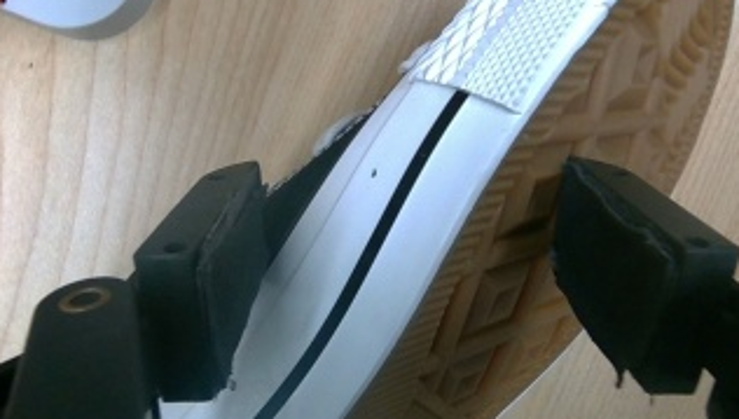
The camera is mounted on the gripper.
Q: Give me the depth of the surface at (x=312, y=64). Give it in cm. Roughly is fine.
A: 15 cm
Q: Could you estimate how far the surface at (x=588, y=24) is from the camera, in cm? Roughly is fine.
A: 8 cm
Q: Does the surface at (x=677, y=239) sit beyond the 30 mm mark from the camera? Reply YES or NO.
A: YES
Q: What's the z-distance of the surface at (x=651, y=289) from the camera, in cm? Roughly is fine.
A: 7 cm
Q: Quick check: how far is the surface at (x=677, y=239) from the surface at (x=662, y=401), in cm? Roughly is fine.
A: 12 cm
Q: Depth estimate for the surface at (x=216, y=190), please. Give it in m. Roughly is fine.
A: 0.09 m
